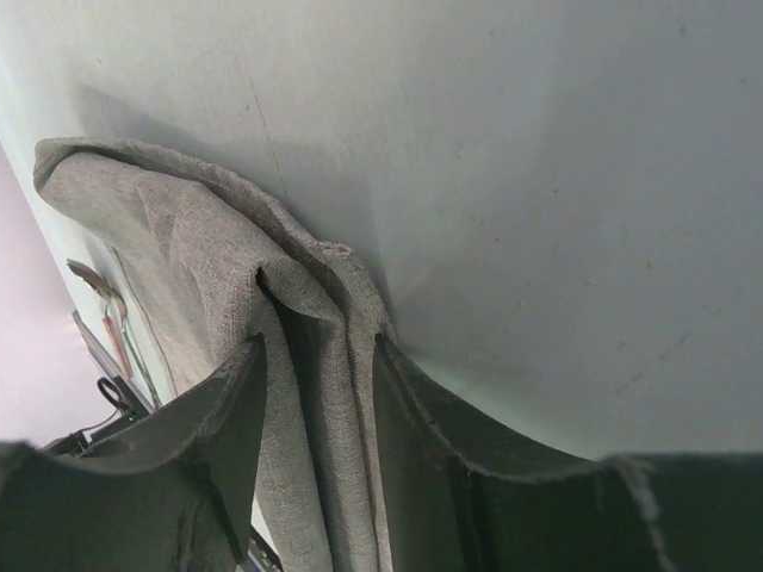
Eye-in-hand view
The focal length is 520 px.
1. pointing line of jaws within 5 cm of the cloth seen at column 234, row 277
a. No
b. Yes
b. Yes
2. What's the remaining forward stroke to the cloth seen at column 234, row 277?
1.1 cm
